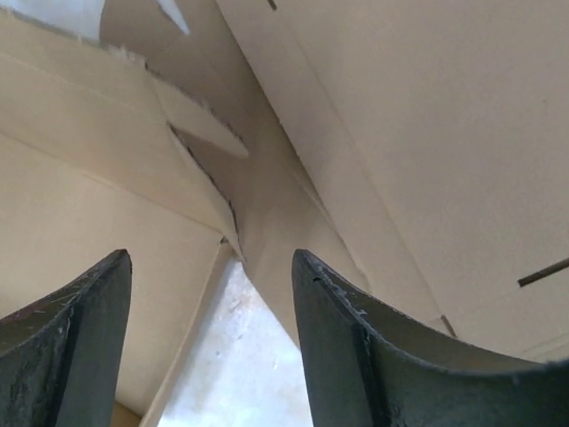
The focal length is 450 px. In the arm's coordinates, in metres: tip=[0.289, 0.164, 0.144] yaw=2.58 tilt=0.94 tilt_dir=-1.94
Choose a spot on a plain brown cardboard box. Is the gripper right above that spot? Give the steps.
Plain brown cardboard box: pixel (459, 64)
Spot straight below the gripper: (268, 239)
Error right in the image ≈ 0.105 m
Error up in the image ≈ 0.094 m
Image right, in the arm's axes = (cos(yaw), sin(yaw)) = (cos(2.58), sin(2.58)) = (-0.846, 0.533)
Image up, in the arm's axes = (-sin(yaw), cos(yaw)) = (-0.533, -0.846)
Move = error right × image right + error up × image up = 0.105 × (-0.846, 0.533) + 0.094 × (-0.533, -0.846) = (-0.139, -0.024) m
Target = tip + move = (0.289, 0.164) + (-0.139, -0.024) = (0.150, 0.140) m
Length of the move = √((-0.139)² + (-0.024)²) = 0.141 m
Lined up (within 0.02 m)? 0.141 ≥ 0.02, so no
